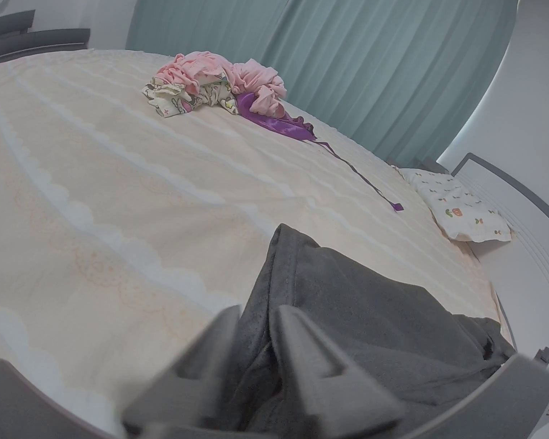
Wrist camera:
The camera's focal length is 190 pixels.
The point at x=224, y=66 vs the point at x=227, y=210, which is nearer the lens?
point at x=227, y=210
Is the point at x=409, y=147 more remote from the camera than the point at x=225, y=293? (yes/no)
Yes
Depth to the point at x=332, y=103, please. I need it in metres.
1.274
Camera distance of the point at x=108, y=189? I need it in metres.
0.105
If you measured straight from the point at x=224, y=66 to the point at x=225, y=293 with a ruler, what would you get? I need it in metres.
0.425
